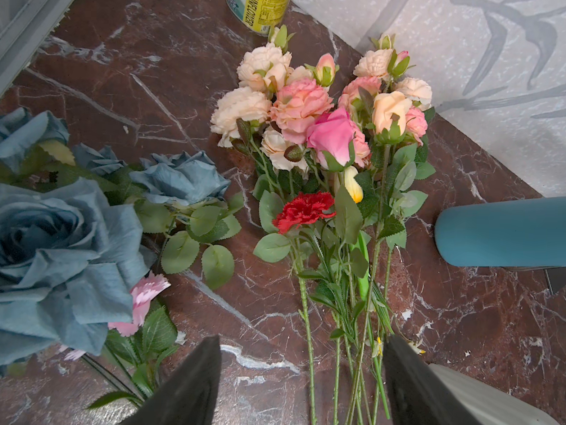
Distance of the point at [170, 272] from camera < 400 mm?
Yes.
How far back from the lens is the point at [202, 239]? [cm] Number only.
26.3
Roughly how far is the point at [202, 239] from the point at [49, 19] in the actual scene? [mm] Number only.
278
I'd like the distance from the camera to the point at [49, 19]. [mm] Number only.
282
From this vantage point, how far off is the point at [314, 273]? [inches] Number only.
10.7
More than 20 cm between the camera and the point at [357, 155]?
Yes.
